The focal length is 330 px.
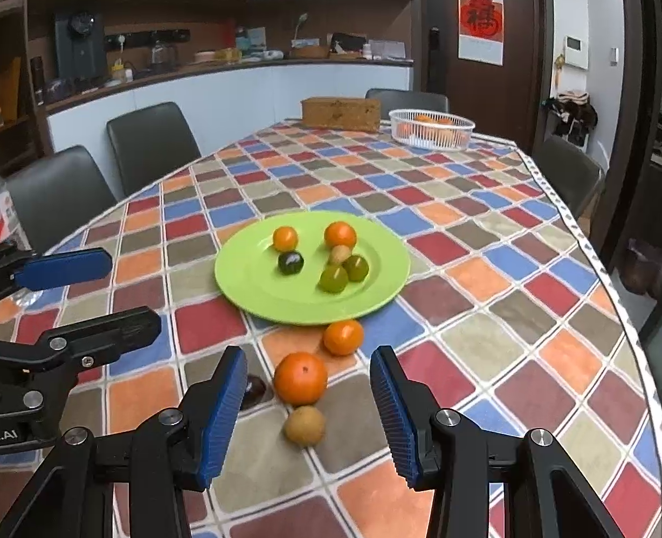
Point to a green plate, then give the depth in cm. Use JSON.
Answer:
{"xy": [250, 292], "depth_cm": 32.9}

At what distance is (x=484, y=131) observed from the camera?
2125 millimetres

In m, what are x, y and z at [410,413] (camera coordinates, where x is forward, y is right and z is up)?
(0.084, 0.022, -0.040)

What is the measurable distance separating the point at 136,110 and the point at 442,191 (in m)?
1.136

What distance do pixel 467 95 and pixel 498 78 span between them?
28.3 centimetres

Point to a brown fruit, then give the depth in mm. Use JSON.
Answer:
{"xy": [304, 425], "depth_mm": 204}

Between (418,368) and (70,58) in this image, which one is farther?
(70,58)

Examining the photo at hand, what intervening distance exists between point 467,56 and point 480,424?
2452 mm

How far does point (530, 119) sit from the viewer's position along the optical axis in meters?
1.925

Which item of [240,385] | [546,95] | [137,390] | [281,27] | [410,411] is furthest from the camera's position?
[281,27]

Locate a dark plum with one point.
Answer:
[254,389]

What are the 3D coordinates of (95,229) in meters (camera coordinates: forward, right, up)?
(0.483, -0.418, 0.070)

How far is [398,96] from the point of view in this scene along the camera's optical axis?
124.6 centimetres

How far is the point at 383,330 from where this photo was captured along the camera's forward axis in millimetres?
307

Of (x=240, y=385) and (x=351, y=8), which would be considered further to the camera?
(x=351, y=8)

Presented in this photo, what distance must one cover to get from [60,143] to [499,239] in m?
1.198

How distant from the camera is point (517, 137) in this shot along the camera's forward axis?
205.0 centimetres

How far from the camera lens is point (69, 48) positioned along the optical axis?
0.850 meters

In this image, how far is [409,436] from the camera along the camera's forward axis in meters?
0.076

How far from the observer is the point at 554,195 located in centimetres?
60.2
